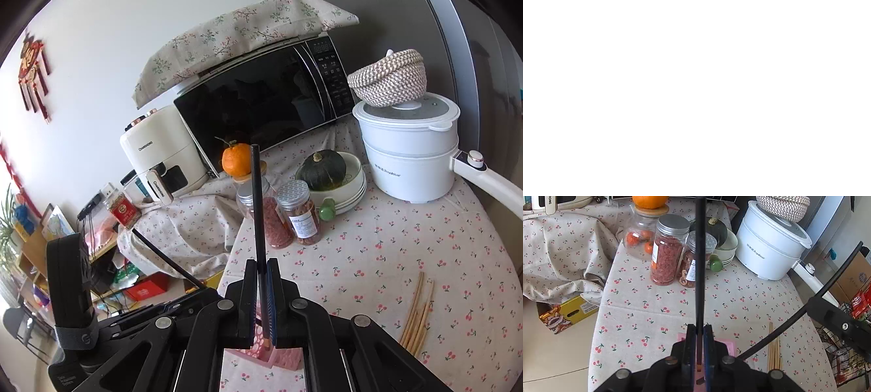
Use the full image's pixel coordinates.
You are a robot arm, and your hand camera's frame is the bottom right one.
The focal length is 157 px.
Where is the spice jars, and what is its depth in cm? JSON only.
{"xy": [669, 250], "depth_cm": 27.1}
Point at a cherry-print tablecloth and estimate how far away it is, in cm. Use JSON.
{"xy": [644, 315], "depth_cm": 28.4}
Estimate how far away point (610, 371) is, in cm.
19.9
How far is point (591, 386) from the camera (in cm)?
17.1
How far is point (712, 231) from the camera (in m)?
0.367
